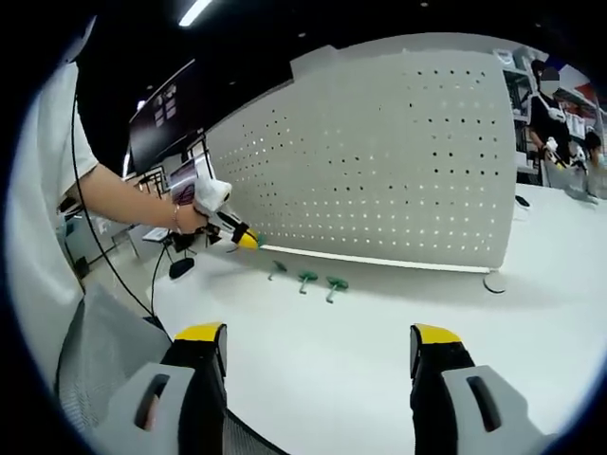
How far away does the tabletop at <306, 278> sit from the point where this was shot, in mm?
383 millimetres
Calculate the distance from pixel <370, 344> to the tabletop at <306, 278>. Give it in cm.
19.1 centimetres
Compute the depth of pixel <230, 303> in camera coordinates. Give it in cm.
35.6 centimetres
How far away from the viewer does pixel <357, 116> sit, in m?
0.278 metres
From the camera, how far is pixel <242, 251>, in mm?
580 millimetres
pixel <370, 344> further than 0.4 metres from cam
no
